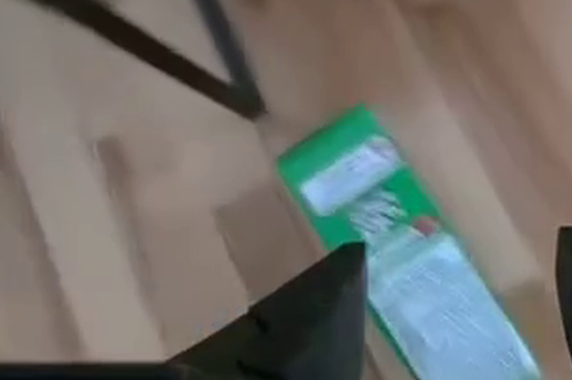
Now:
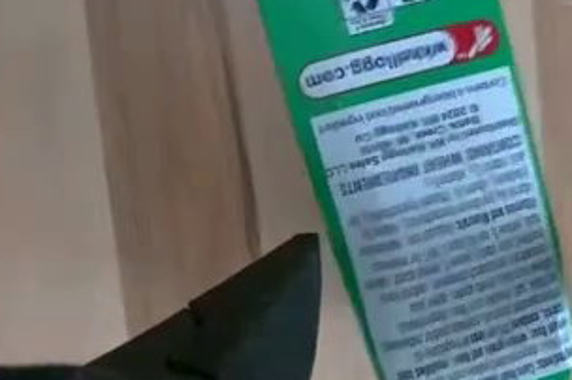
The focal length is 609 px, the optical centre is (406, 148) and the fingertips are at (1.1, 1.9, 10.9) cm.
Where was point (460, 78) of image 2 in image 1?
[426, 244]
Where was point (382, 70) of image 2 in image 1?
[392, 255]
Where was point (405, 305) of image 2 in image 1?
[439, 370]
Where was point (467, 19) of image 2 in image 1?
[422, 218]
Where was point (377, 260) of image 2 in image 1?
[417, 352]
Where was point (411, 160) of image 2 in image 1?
[417, 294]
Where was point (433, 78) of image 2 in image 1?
[415, 249]
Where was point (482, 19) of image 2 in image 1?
[429, 216]
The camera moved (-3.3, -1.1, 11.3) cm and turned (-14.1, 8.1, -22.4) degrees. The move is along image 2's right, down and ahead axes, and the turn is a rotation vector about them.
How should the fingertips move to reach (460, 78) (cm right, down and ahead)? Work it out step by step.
Same point in image 1: (426, 244)
Lens distortion: small
Without the rotation = (426, 244) rotated by (14.1, -8.1, 22.4) degrees = (332, 80)
Shift in x = 332 - 460 = -128 px
Pixels from centre = 332 - 406 = -74 px
Depth = (focal length · move right - pixels from centre · move ahead) / shift = (609 · (-3.3) - (-74) · 11.3) / (-128) = (-2009.7 - (-836.2)) / (-128) = -1173.5 / (-128) = 9.2 cm
Right of the camera = (x - centre x) · depth / focal length = (460 - 406) · 9.2 / 609 = 0.8 cm
Down from the camera = (y - centre y) · depth / focal length = (78 - 148) · 9.2 / 609 = -1.1 cm
From the fingertips = (right, down, depth) - fingertips = (0.8, -1.1, 9.2) - (1.1, 1.9, 10.9) = (-0.3, -3.0, -1.7) cm
Would the fingertips close on that exact spot? no
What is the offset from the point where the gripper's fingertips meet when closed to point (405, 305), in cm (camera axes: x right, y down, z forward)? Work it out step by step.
Same point in image 1: (439, 370)
Lens distortion: small
Without the rotation = (439, 370) rotated by (14.1, -8.1, 22.4) degrees = (300, 196)
Shift in y = 196 - 305 = -109 px
Pixels from centre = 196 - 148 = 48 px
Depth = (focal length · move down - pixels from centre · move ahead) / shift = (609 · (-1.1) - 48 · 11.3) / (-109) = (-669.9 - 542.4) / (-109) = -1212.3 / (-109) = 11.1 cm
Right of the camera = (x - centre x) · depth / focal length = (405 - 406) · 11.1 / 609 = 0.0 cm
Down from the camera = (y - centre y) · depth / focal length = (305 - 148) · 11.1 / 609 = 2.9 cm
From the fingertips = (right, down, depth) - fingertips = (0.0, 2.9, 11.1) - (1.1, 1.9, 10.9) = (-1.1, 1.0, 0.2) cm
Would the fingertips close on that exact spot? maybe
